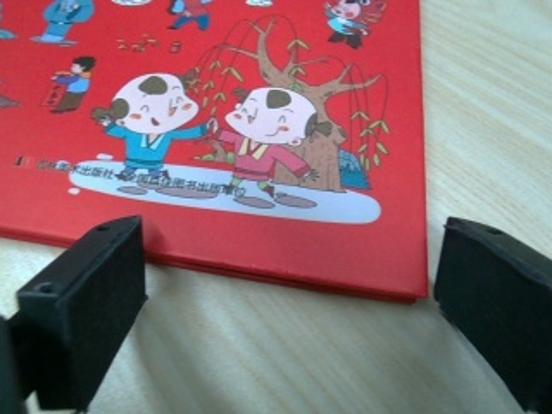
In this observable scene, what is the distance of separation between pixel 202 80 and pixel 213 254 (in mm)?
66

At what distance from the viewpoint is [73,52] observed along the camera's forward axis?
0.445 feet

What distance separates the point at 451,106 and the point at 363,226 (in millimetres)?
68

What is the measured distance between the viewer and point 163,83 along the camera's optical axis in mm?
125

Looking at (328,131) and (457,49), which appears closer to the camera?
(328,131)

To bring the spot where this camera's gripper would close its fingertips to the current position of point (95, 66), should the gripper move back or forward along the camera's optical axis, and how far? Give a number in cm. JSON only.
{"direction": "forward", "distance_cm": 1.8}

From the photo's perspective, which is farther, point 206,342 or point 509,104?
point 509,104

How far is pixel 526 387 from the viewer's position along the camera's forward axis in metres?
0.07

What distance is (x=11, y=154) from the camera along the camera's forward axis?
104 millimetres

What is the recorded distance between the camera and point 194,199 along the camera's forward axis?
98 millimetres

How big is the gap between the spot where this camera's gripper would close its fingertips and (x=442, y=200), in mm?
48

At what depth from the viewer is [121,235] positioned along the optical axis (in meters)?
0.07

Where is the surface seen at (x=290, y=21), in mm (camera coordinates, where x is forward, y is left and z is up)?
(144, -5, 71)

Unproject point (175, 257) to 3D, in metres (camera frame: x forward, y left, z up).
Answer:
(0.090, 0.025, -0.012)

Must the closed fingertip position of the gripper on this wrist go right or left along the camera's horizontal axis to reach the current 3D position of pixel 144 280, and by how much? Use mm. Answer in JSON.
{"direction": "left", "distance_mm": 34}

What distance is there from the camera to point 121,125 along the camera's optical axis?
0.369 feet

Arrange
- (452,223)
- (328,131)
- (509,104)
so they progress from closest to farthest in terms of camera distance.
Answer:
(452,223) → (328,131) → (509,104)

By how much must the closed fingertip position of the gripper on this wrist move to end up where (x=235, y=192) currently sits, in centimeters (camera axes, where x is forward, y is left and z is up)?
(-1.4, 1.3, 1.0)

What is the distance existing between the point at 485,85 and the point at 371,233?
84 mm

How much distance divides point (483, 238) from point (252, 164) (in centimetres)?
5.7

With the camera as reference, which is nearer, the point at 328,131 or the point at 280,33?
the point at 328,131

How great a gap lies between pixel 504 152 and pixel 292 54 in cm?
7.8

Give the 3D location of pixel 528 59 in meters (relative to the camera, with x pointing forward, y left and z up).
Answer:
(0.144, -0.093, 0.055)

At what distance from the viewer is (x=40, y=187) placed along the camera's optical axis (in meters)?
0.10

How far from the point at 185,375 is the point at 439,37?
14.9 centimetres

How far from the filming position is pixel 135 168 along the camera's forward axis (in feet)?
0.33

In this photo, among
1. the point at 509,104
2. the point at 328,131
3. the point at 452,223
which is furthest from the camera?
the point at 509,104
